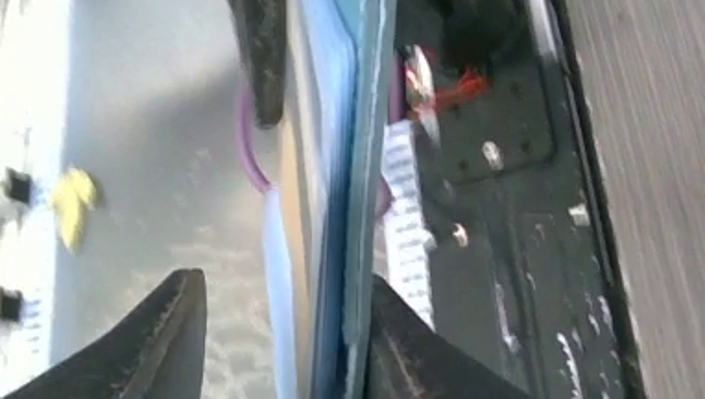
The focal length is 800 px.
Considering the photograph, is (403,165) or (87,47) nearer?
(403,165)

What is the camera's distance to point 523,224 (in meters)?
0.477

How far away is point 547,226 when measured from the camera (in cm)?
46.9

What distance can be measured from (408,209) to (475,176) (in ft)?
0.163

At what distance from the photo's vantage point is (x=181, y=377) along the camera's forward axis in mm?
108

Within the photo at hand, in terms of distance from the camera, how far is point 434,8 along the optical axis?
425mm

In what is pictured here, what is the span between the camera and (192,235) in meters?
0.616

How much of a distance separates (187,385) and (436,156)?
417mm

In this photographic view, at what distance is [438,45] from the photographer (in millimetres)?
451

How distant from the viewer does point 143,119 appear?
690 mm

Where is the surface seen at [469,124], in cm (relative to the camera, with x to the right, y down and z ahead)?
(7.2, -4.7, 50.7)

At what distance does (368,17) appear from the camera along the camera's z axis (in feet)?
0.346

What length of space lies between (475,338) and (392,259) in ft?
0.252

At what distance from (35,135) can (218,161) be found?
25.7cm

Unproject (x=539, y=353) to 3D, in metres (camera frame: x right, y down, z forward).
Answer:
(0.102, 0.085, 0.450)

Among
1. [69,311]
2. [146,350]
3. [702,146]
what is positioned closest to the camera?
[146,350]

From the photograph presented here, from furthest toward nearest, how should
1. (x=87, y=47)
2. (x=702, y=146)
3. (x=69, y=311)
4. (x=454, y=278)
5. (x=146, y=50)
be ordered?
(x=87, y=47)
(x=146, y=50)
(x=69, y=311)
(x=454, y=278)
(x=702, y=146)

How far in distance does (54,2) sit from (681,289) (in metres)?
0.678

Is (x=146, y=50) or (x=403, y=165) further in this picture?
(x=146, y=50)

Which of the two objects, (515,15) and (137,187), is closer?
(515,15)

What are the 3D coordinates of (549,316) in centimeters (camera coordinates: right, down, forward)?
(10.8, 6.5, 45.4)

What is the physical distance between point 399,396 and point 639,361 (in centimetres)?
37.1

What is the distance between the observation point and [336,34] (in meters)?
0.113
